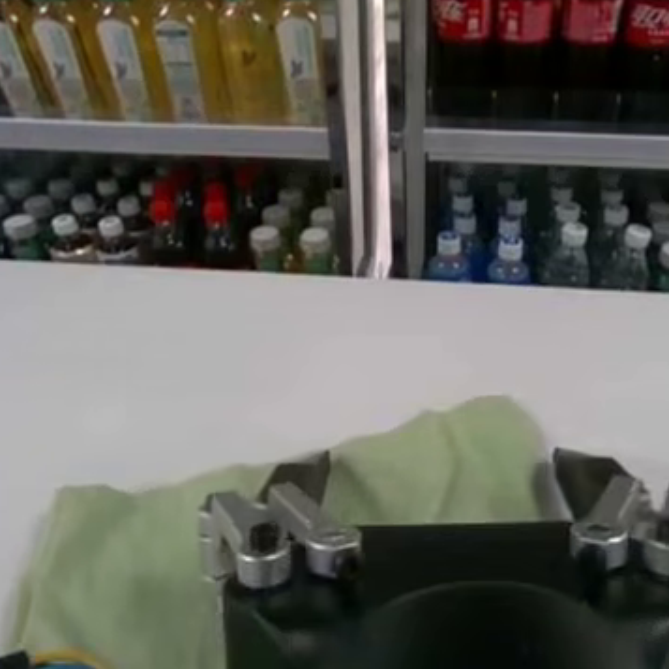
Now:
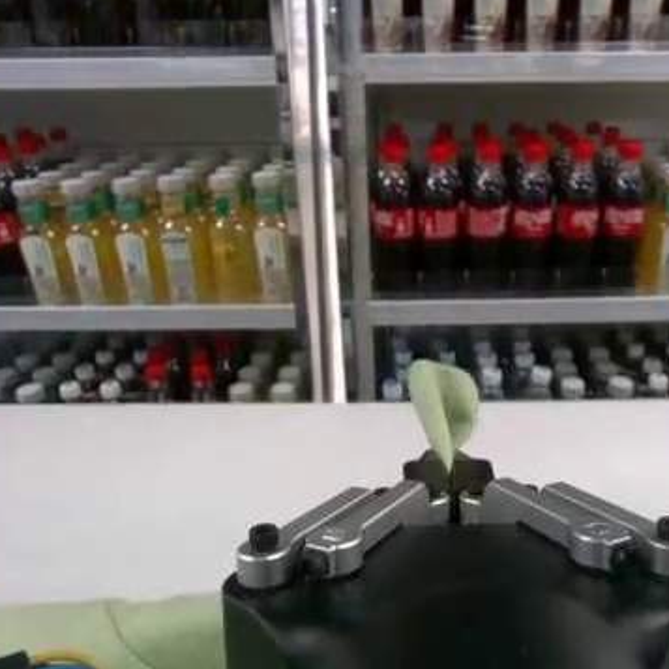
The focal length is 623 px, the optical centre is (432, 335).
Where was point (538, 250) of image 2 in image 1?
[660, 65]
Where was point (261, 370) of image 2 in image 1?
[290, 211]
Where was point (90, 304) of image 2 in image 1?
[76, 118]
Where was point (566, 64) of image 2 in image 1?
out of view
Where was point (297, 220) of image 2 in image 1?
[331, 2]
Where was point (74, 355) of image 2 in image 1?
[71, 182]
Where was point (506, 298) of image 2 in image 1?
[608, 133]
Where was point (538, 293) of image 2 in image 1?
[650, 127]
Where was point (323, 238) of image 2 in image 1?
[367, 31]
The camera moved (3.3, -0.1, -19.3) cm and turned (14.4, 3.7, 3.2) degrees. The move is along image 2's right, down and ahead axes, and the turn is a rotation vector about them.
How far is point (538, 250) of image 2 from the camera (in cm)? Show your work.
In image 1: (660, 65)
Lens distortion: small
With the camera's turn undone = (660, 65) rotated by (-14.4, -3.7, -3.2) degrees = (591, 229)
Disparity in x = 591 - 538 = 53 px
Pixels from centre = 591 - 432 = 159 px
Depth = (focal length * move right - pixels from centre * move ahead) / disparity = (623 * 3.3 - 159 * (-19.3)) / 53 = (2055.9 - (-3068.7)) / 53 = 5124.6 / 53 = 96.7 cm
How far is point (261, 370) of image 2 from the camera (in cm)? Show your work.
In image 1: (290, 211)
Lens distortion: small
With the camera's turn undone = (290, 211) rotated by (-14.4, -3.7, -3.2) degrees = (247, 378)
Disparity in x = 247 - 261 = -14 px
Pixels from centre = 247 - 432 = -185 px
Depth = (focal length * move right - pixels from centre * move ahead) / disparity = (623 * 3.3 - (-185) * (-19.3)) / (-14) = (2055.9 - 3570.5) / (-14) = -1514.6 / (-14) = 108.2 cm
